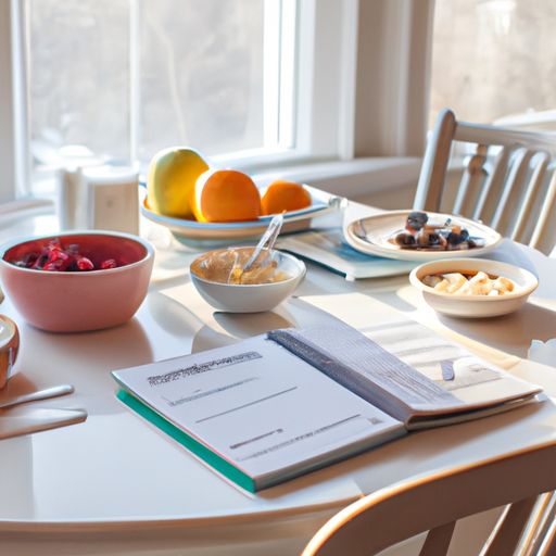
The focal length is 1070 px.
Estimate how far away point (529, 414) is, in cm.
91.2
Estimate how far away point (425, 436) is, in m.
0.882
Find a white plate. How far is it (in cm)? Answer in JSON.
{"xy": [245, 227], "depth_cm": 128.6}
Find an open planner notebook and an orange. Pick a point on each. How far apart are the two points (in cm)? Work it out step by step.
Open planner notebook: at (308, 397), depth ≈ 90.9 cm
Orange: at (225, 197), depth ≈ 130.0 cm
Offset in the image plane ≈ 21.9 cm
Depth offset = 130.0 − 90.9 = 39.1 cm
Total distance = √(offset in the image plane² + depth offset²) = √(21.9² + 39.1²) = 44.8 cm
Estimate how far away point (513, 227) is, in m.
1.603
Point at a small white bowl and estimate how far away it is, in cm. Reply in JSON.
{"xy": [475, 301], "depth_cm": 106.2}
